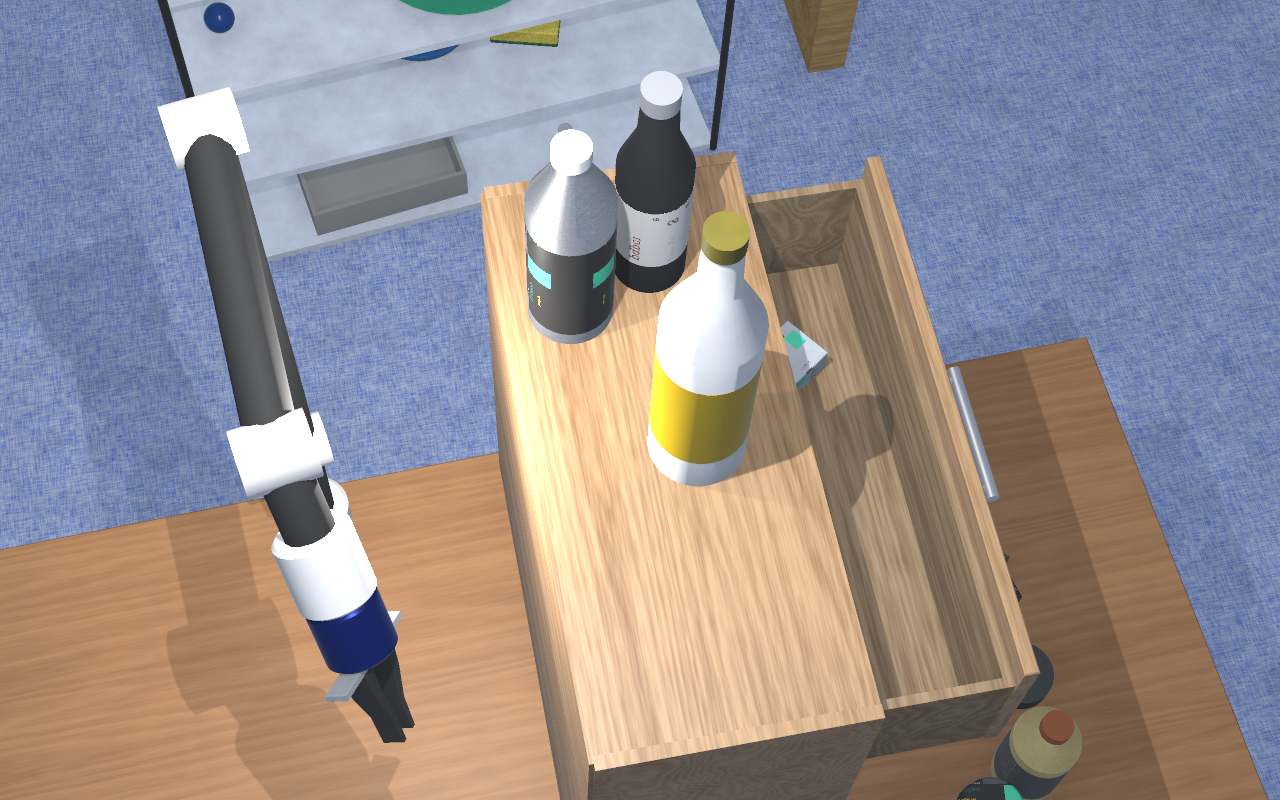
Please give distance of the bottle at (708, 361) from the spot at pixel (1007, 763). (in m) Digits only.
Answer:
0.73
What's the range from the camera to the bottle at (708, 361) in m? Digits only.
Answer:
1.27
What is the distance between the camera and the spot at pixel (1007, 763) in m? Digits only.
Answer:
1.82
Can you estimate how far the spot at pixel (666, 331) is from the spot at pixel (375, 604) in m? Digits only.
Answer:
0.34
